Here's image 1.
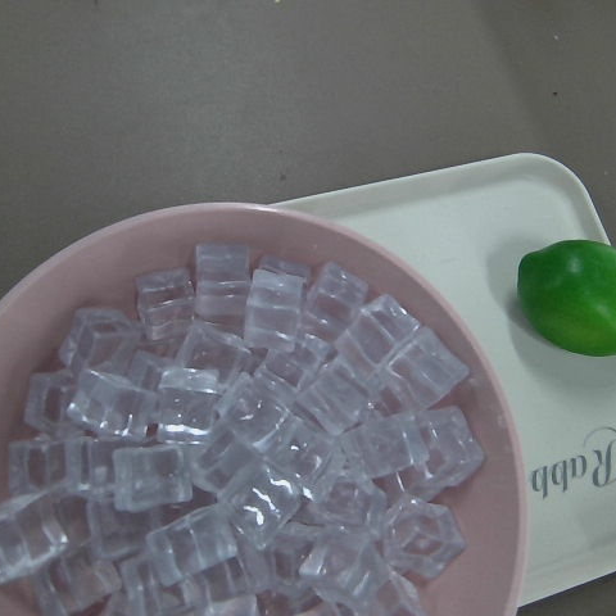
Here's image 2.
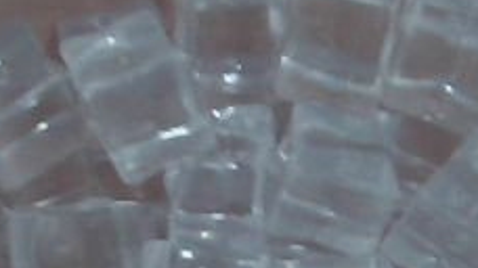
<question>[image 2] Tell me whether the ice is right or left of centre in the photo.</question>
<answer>left</answer>
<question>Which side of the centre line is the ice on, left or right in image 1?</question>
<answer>right</answer>
